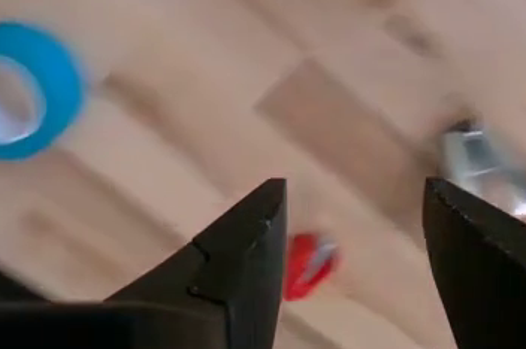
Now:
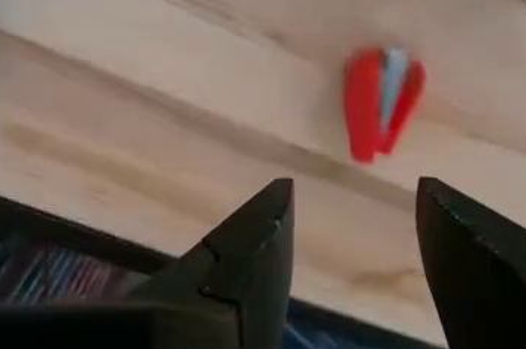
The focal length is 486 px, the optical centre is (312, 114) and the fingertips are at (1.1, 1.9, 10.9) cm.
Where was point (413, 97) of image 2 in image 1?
[328, 271]
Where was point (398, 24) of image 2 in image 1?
[330, 224]
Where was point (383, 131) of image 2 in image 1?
[305, 288]
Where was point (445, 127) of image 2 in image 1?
[335, 288]
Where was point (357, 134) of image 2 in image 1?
[288, 283]
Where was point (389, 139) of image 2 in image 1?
[306, 290]
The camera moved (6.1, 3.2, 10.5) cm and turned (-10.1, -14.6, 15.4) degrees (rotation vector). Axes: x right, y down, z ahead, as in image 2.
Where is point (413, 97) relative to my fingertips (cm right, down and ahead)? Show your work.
Match in image 1: (328, 271)
Lens distortion: small
Without the rotation = (328, 271) rotated by (10.1, 14.6, -15.4) degrees = (482, 160)
Shift in x = 482 − 413 = 69 px
Pixels from centre = 482 − 312 = 170 px
Depth = (focal length × move right − pixels from centre × move ahead) ÷ shift = (486 × 6.1 − 170 × 10.5) ÷ 69 = (2964.6 − 1785) ÷ 69 = 1179.6 ÷ 69 = 17.1 cm
Right of the camera = (x − centre x) × depth ÷ focal length = (413 − 312) × 17.1 ÷ 486 = 3.6 cm
Down from the camera = (y − centre y) × depth ÷ focal length = (97 − 114) × 17.1 ÷ 486 = -0.6 cm
Offset = (right, down, depth) − fingertips = (3.6, -0.6, 17.1) − (1.1, 1.9, 10.9) = (2.5, -2.5, 6.2) cm
Is that point where the fingertips would close? no
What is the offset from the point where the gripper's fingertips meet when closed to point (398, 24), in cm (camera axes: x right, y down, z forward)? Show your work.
Match in image 1: (330, 224)
Lens distortion: small
Without the rotation = (330, 224) rotated by (10.1, 14.6, -15.4) degrees = (473, 114)
Shift in y = 114 − 24 = 90 px
Pixels from centre = 114 − 114 = 0 px
Depth = (focal length × move down − pixels from centre × move ahead) ÷ shift = (486 × 3.2 − 0 × 10.5) ÷ 90 = (1555.2 − 0) ÷ 90 = 1555.2 ÷ 90 = 17.3 cm
Right of the camera = (x − centre x) × depth ÷ focal length = (398 − 312) × 17.3 ÷ 486 = 3.1 cm
Down from the camera = (y − centre y) × depth ÷ focal length = (24 − 114) × 17.3 ÷ 486 = -3.2 cm
Offset = (right, down, depth) − fingertips = (3.1, -3.2, 17.3) − (1.1, 1.9, 10.9) = (2.0, -5.1, 6.4) cm
Is that point where the fingertips would close? no
